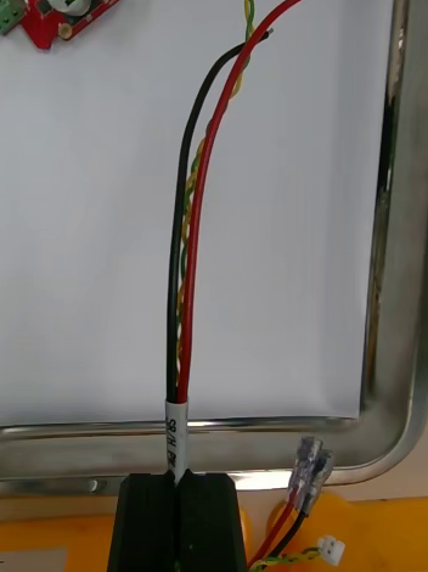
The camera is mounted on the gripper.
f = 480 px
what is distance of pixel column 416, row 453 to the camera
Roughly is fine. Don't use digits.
Thirty centimetres.

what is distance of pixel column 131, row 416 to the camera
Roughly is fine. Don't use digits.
Twenty-six centimetres.

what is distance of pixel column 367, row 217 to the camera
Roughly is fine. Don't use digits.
Twenty-five centimetres.

